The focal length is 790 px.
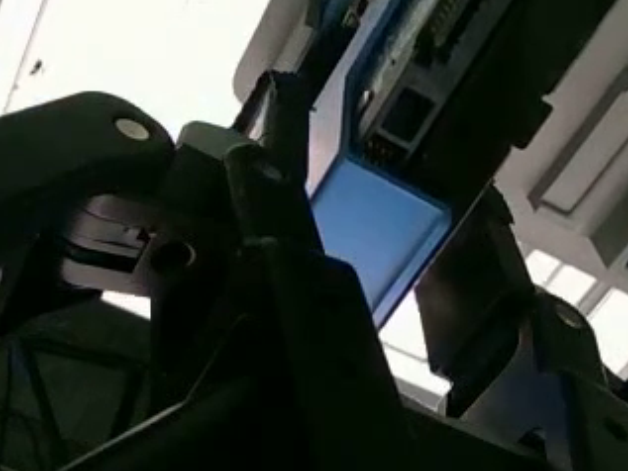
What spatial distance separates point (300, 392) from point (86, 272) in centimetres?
4.2

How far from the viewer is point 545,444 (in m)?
0.096

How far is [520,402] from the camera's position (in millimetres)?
107

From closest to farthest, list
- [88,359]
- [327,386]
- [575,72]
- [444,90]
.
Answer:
[327,386], [444,90], [575,72], [88,359]

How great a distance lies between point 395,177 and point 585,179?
17.8cm

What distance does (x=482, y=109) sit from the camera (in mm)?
120

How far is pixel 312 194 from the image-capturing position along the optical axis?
12.3cm

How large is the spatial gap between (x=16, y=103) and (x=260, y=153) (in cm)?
20.1

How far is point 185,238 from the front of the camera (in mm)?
105

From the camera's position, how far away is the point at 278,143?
4.86 inches

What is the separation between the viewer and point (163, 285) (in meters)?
0.107

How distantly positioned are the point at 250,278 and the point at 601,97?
0.214 metres

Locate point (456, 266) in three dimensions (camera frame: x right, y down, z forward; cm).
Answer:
(2.5, 0.5, 14.0)

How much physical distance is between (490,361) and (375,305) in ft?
0.066

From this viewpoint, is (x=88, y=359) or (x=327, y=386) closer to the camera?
(x=327, y=386)

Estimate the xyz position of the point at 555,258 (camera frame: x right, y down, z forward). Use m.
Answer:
(0.094, 0.009, 0.306)

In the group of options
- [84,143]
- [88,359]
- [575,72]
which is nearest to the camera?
[84,143]

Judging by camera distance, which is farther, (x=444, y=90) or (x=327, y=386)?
(x=444, y=90)

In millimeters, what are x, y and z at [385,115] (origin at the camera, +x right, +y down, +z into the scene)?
(11, -18, 121)

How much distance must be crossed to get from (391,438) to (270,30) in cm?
21.2

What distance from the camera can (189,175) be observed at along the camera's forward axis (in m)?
0.110

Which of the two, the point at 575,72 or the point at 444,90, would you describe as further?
the point at 575,72

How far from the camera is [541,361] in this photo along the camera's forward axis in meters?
0.107
